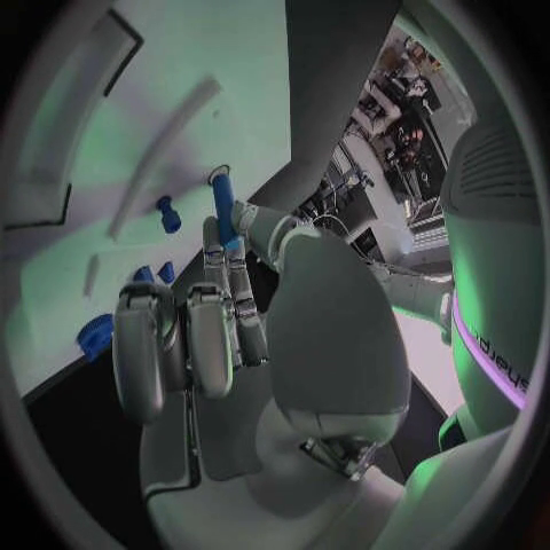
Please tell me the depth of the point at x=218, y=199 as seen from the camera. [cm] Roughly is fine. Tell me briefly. From where the picture was taken, the point at x=218, y=199 is about 12 cm away.
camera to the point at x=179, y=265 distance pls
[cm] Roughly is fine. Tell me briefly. The z-distance from the camera to the point at x=179, y=265 is 21 cm.
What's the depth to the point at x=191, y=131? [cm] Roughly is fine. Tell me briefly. The depth of the point at x=191, y=131 is 7 cm.
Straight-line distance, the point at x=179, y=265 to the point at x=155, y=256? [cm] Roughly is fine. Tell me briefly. Going straight from the point at x=179, y=265 to the point at x=155, y=256 covers 7 cm.
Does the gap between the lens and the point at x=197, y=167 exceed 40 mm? Yep
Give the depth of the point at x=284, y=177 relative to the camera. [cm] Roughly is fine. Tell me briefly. From the viewpoint of this photo, the point at x=284, y=177 is 25 cm away.
